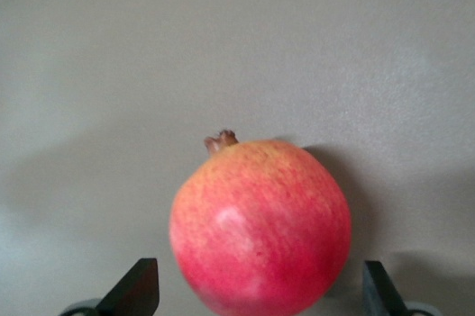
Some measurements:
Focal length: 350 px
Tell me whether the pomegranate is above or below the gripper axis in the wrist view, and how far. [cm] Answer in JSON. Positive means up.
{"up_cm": 3.3}
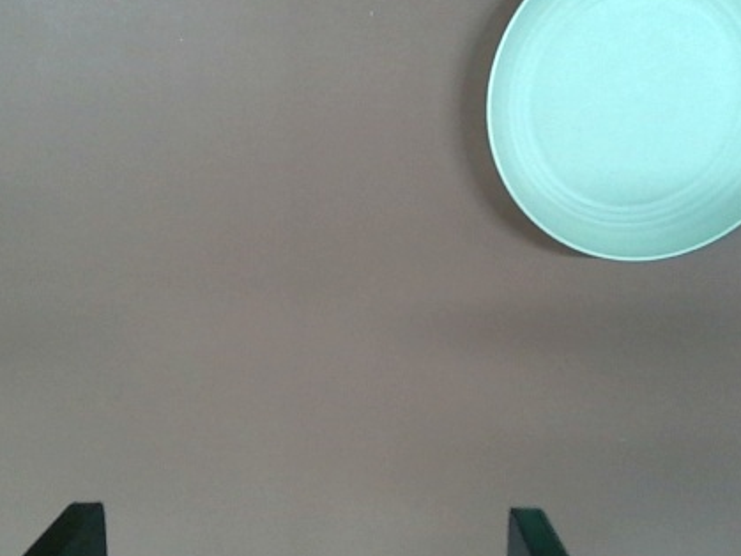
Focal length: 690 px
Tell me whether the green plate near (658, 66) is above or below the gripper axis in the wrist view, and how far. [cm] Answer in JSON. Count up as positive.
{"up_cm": 16.6}
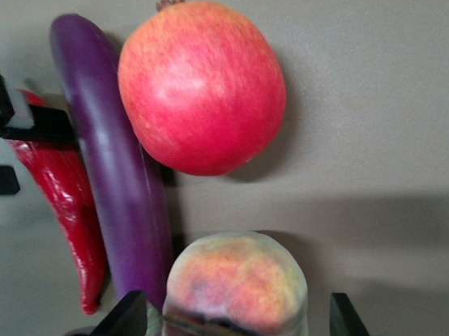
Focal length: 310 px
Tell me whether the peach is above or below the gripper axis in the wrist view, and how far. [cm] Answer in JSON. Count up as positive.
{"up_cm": 2.1}
